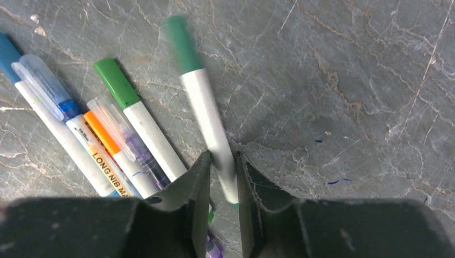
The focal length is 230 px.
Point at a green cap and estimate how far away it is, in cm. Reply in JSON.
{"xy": [125, 96], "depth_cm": 13.6}
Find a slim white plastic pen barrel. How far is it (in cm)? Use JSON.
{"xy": [195, 79], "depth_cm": 13.7}
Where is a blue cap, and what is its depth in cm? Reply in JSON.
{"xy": [10, 56], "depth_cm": 13.5}
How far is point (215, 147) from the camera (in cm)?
14.6
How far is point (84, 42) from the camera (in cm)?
13.8
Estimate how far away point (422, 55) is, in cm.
13.0
